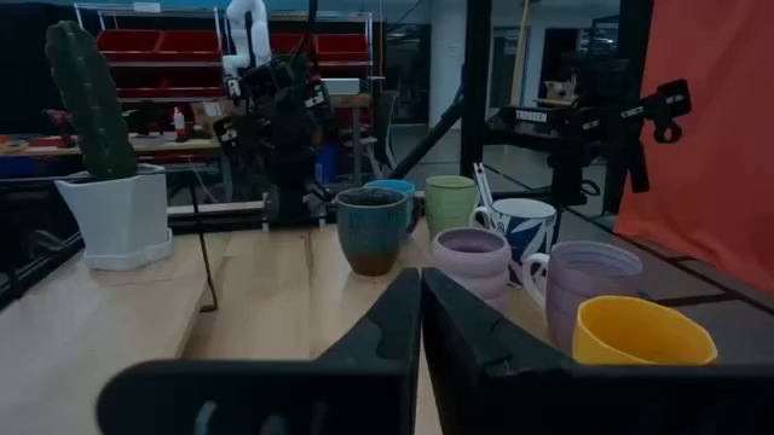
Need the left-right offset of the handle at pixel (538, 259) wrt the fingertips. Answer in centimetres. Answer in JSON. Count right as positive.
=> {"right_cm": 15.6}
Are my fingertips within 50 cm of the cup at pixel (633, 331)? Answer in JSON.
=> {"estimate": true}
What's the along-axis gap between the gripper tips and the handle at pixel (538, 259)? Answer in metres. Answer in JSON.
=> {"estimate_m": 0.302}
